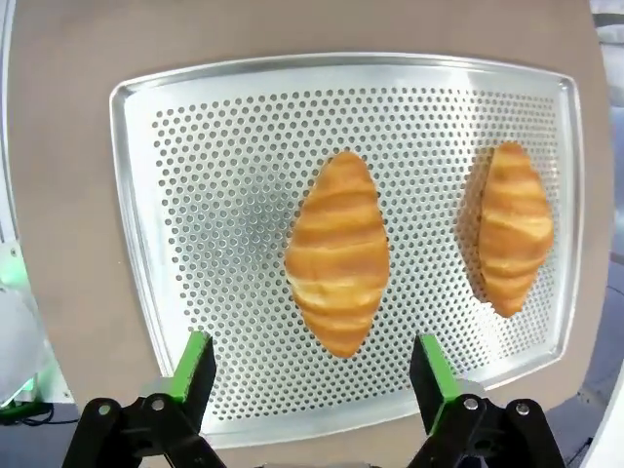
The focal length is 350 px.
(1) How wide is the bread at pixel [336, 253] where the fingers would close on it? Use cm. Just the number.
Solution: 6.6
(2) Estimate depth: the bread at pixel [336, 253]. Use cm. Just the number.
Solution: 21.5
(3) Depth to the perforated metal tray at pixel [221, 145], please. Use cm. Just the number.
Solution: 23.6
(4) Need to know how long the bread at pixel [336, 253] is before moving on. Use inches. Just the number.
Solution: 4.5
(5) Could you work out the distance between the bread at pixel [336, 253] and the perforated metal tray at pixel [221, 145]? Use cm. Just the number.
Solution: 11.0
